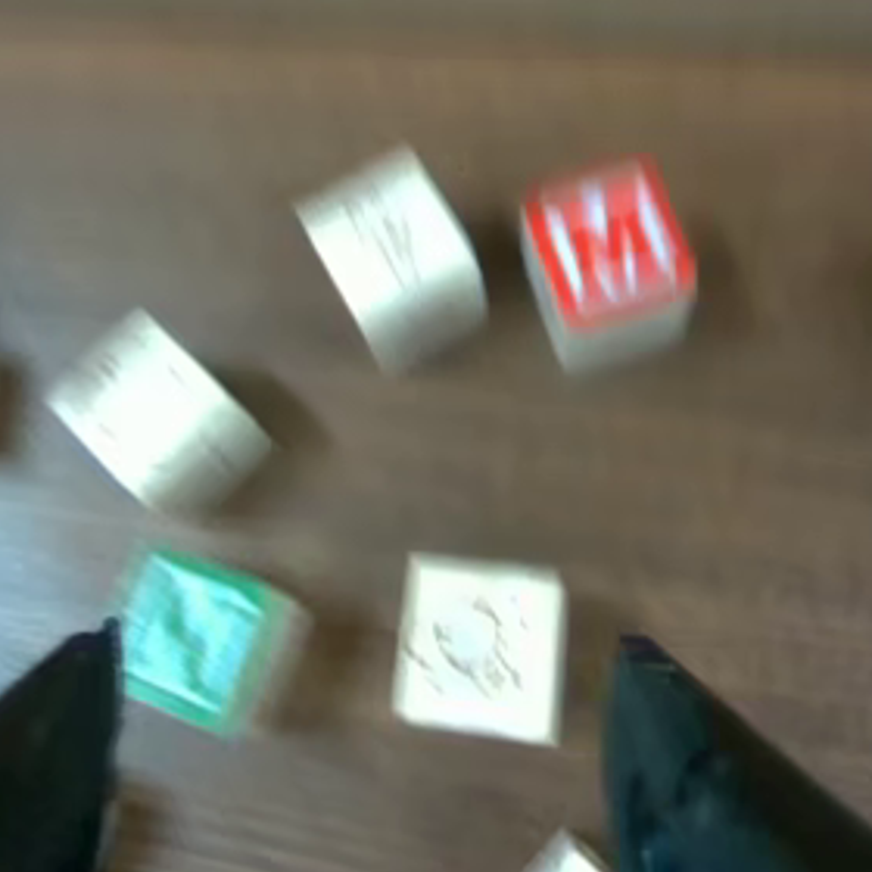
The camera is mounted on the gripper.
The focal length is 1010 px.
Suppose the red-faced cube seen at (x=608, y=263) and the pale wooden cube seen at (x=381, y=222) trade spots. Would the red-faced cube seen at (x=608, y=263) then be the one farther right in the image?
Answer:
No
Which half of the photo would a careless crop have to discard to lose the red-faced cube seen at (x=608, y=263), left or right?
Answer:
Right
